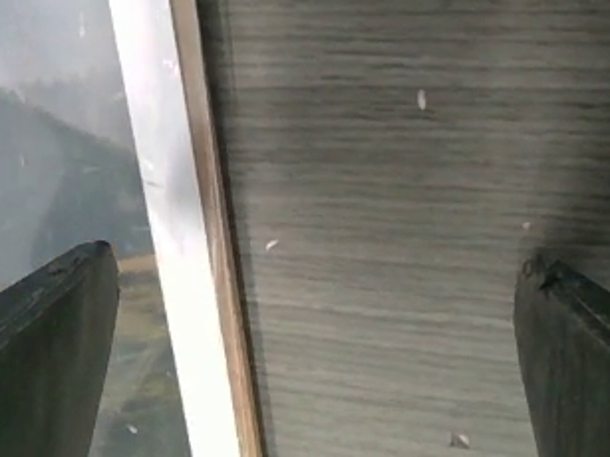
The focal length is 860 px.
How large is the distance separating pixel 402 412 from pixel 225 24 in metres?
0.083

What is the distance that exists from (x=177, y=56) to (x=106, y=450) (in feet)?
0.325

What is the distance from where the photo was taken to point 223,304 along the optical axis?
0.562 ft

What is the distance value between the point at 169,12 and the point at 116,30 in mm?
11

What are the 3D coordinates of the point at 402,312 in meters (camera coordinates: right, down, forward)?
(0.018, 0.016, 0.162)

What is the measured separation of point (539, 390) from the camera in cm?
13.5

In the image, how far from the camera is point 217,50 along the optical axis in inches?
5.90

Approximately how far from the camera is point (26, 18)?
0.156 metres

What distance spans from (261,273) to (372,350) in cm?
2.6

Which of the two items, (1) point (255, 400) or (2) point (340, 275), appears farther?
(1) point (255, 400)

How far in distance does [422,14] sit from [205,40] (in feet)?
0.128

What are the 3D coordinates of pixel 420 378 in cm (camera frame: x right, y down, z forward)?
(2.2, 2.9, 16.7)

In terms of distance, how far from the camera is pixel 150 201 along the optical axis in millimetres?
165

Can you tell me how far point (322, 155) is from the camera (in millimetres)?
152

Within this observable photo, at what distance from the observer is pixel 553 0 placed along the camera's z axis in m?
0.127

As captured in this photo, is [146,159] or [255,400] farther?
[255,400]

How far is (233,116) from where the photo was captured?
155 millimetres

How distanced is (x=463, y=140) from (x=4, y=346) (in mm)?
78

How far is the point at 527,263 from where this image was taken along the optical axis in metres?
0.144

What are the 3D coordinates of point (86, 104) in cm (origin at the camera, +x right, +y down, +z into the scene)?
(-4.1, -2.3, 16.0)
